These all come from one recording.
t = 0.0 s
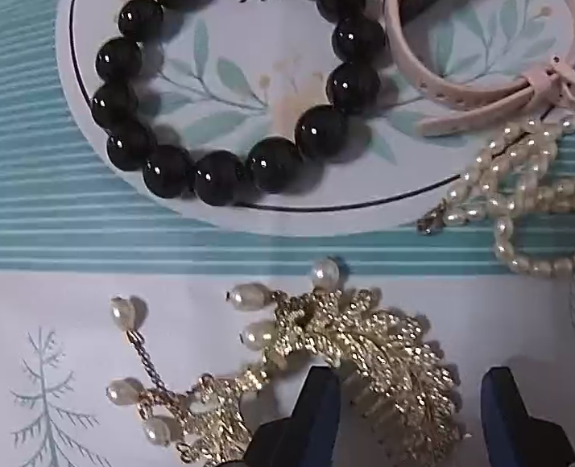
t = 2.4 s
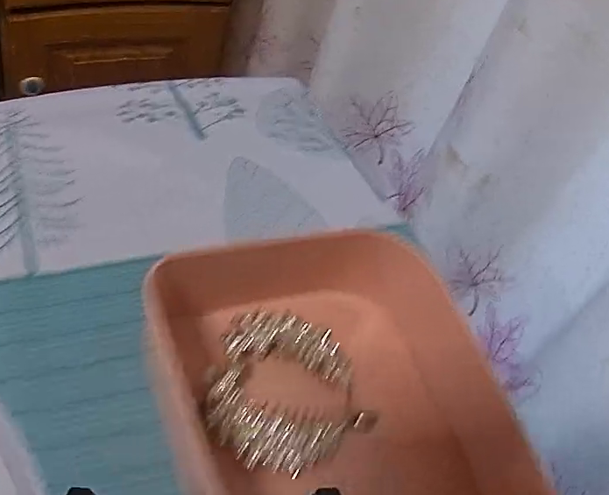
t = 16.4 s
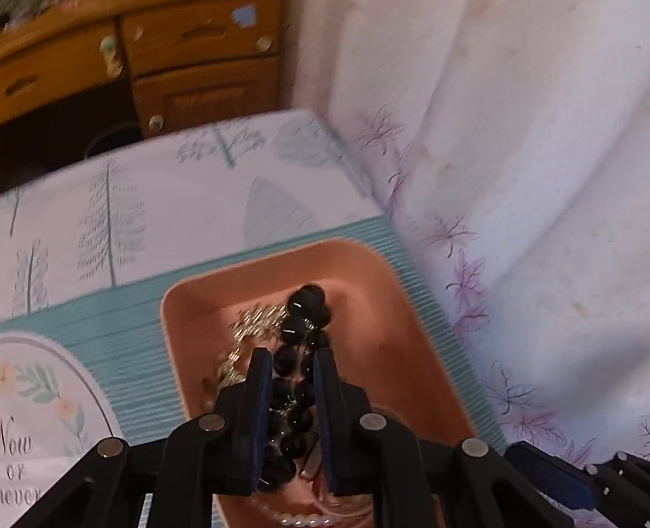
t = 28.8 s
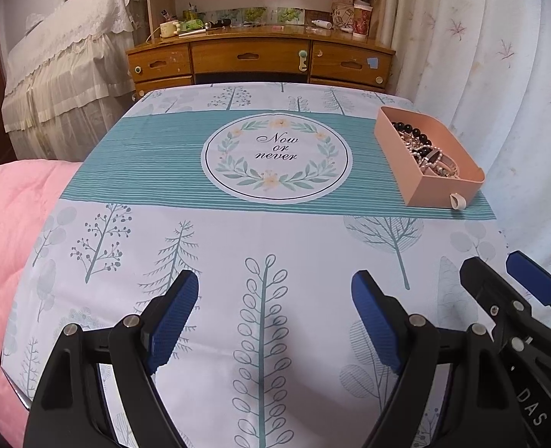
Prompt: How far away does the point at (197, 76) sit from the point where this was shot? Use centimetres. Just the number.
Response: 84.4

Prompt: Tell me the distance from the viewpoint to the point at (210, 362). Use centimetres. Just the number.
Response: 15.3

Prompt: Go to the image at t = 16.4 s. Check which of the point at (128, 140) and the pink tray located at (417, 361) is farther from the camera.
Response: point at (128, 140)

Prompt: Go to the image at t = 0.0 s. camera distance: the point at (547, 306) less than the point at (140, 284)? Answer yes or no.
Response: Yes

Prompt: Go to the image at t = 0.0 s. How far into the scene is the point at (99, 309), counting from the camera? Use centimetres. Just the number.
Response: 14.3

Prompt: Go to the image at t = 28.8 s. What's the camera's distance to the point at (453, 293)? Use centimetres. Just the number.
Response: 18.0

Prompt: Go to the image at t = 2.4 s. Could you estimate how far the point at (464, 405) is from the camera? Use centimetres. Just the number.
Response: 22.7

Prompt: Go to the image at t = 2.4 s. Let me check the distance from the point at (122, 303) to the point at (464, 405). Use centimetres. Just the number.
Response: 16.2

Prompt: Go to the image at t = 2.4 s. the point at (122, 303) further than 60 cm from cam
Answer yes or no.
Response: No

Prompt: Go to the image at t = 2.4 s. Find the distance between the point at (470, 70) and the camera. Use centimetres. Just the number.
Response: 43.1

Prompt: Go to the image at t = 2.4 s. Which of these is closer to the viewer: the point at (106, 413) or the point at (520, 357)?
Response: point at (106, 413)

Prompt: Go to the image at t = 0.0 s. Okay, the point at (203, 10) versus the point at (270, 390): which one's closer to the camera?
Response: point at (270, 390)

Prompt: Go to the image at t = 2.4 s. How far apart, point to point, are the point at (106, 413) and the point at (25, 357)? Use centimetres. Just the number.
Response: 4.5

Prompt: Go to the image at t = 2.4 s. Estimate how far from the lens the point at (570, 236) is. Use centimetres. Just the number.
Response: 38.6

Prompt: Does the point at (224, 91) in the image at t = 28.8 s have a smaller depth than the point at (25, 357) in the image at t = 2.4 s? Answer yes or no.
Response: No

